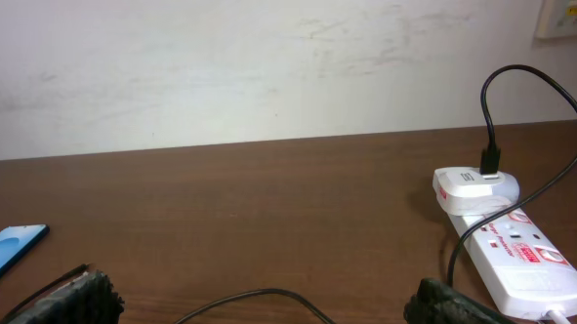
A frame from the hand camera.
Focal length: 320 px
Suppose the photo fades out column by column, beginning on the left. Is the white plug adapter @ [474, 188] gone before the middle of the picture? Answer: no
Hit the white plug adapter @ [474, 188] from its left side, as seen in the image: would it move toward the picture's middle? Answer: no
